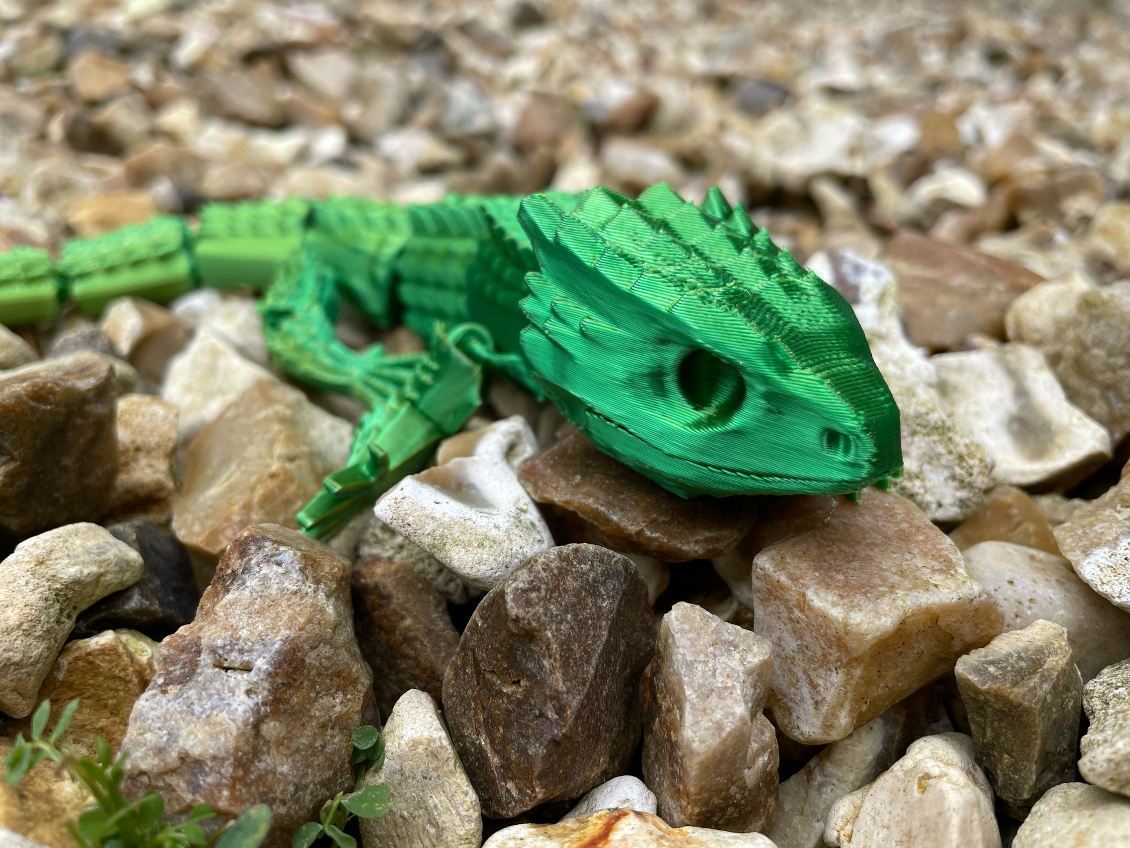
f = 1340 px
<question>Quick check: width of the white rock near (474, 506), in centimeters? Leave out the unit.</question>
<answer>1.7</answer>
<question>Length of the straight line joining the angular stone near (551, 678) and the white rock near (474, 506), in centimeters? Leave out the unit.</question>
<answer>2.8</answer>
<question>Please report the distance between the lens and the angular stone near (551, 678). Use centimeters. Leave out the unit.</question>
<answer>13.1</answer>
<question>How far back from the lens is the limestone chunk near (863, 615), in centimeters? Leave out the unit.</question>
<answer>13.4</answer>
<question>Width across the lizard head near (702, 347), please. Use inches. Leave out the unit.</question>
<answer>1.1</answer>
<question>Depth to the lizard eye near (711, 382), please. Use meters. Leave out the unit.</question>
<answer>0.145</answer>
